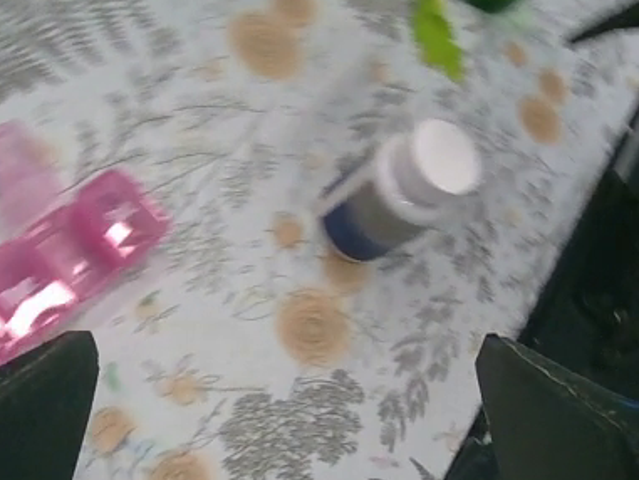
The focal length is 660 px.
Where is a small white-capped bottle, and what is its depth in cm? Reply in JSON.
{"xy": [398, 192], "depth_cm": 31.2}
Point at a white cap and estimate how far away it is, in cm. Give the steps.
Location: (435, 161)
Opposite edges: (418, 125), (450, 199)
Size in the image = √((450 − 418)² + (199 − 125)²) = 81 px
Actual size ≈ 3.7 cm
Depth = focal length × actual size ÷ size in the image = 660 × 3.7 ÷ 81 = 30.1 cm
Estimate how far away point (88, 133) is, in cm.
32.6
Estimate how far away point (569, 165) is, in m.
0.484
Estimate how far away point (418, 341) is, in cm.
37.5
